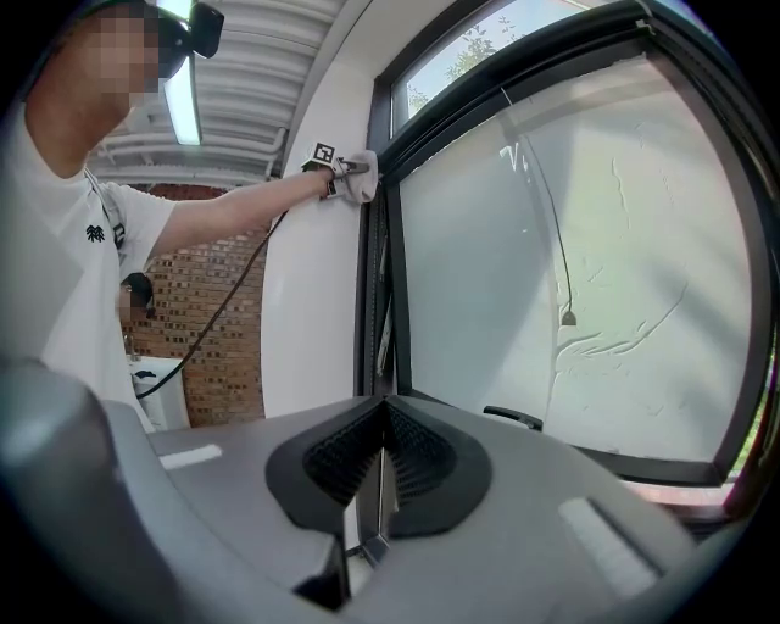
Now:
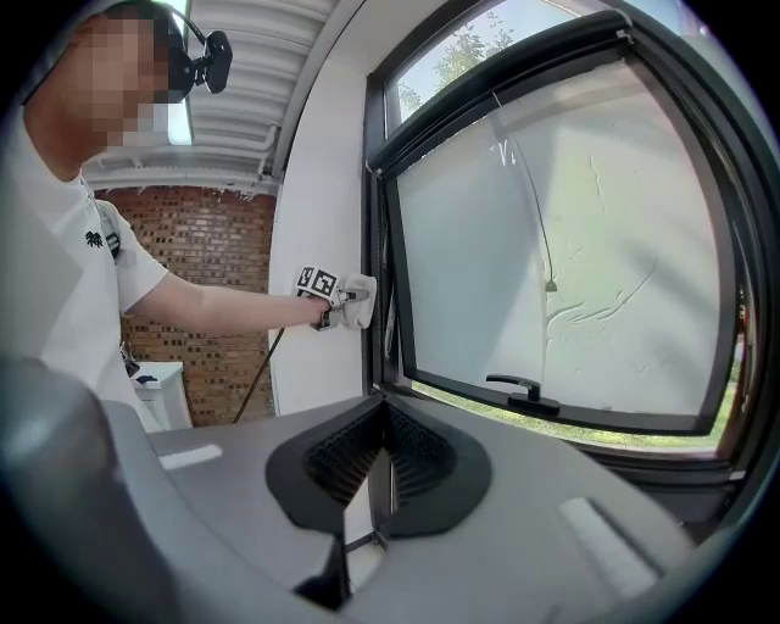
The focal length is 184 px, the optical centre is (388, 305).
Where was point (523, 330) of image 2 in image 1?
[529, 360]
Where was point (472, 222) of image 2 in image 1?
[477, 233]
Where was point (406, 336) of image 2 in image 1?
[402, 353]
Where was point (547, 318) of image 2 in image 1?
[558, 348]
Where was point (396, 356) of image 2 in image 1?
[391, 372]
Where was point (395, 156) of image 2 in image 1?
[397, 158]
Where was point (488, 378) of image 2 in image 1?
[485, 409]
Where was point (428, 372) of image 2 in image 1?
[423, 393]
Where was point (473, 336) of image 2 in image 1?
[473, 361]
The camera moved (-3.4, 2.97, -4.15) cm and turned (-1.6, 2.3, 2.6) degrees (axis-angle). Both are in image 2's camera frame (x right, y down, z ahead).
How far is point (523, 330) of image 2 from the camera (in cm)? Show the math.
Match in image 1: (529, 360)
Lens distortion: too large to triangulate
Depth by eye ≈ 35.1 cm
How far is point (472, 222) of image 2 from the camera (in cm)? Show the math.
Match in image 1: (477, 233)
Lens distortion: too large to triangulate
Depth by eye ≈ 42.4 cm
